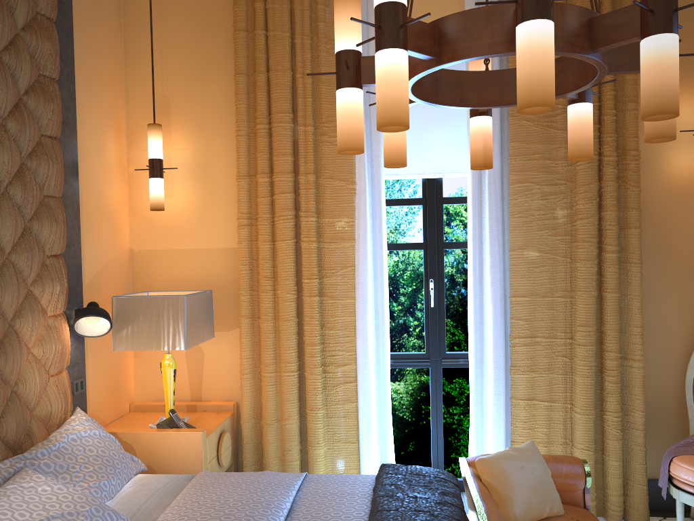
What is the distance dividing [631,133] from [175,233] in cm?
286

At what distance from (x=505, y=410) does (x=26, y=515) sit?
8.44 feet

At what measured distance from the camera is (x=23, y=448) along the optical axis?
270cm

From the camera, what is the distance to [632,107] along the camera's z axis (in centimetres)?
348

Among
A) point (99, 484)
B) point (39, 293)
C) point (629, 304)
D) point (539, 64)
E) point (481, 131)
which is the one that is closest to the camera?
point (539, 64)

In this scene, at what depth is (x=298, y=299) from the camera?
12.3ft

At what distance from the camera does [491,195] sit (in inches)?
142

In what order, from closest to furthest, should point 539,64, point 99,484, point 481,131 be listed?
point 539,64 < point 481,131 < point 99,484

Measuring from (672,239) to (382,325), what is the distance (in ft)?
6.06

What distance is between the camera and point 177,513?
7.87ft

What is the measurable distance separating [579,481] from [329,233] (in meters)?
1.92

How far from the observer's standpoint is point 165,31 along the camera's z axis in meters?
3.91

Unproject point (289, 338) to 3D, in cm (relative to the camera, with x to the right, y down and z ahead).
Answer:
(-35, 40, 367)

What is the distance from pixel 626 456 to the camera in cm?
358

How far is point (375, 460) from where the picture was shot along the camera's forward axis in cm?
371

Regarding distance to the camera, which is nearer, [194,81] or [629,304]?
[629,304]

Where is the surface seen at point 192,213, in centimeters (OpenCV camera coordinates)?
(-101, -39, 393)

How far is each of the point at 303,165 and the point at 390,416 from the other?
1.64 m

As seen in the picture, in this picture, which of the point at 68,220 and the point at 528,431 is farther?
the point at 528,431

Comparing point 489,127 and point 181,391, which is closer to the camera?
point 489,127

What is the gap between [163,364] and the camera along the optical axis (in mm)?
3468

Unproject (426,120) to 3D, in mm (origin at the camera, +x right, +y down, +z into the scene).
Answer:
(529, -1015, 3995)

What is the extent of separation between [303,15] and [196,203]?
52.9 inches
